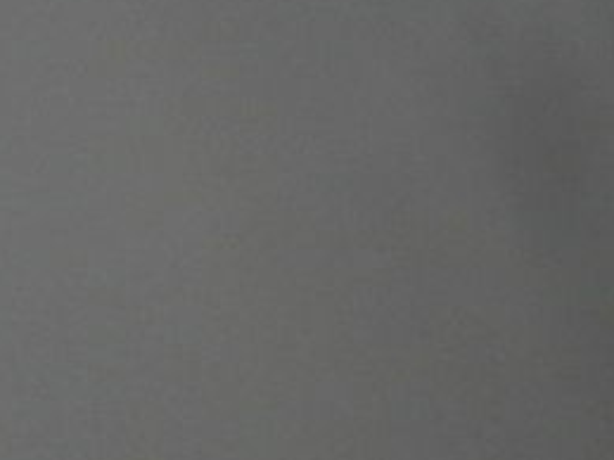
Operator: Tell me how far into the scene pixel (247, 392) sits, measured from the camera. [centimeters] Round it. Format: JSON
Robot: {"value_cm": 43}
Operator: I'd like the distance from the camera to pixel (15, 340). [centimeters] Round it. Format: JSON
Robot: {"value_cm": 45}
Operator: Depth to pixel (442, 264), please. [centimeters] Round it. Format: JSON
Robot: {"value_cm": 43}
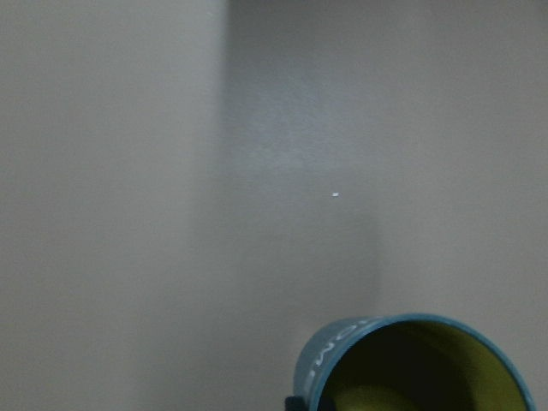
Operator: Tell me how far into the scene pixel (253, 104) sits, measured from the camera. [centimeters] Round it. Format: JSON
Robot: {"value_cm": 36}
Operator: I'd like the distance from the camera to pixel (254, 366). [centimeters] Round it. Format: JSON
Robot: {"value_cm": 31}
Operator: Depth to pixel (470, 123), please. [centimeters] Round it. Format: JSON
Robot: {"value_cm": 35}
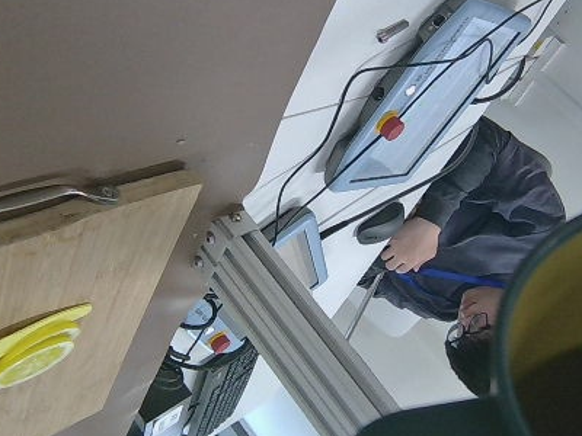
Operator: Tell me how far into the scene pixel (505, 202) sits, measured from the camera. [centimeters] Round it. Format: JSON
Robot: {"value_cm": 139}
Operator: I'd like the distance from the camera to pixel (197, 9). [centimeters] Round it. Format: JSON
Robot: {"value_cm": 35}
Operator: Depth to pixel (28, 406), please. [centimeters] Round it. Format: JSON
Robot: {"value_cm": 55}
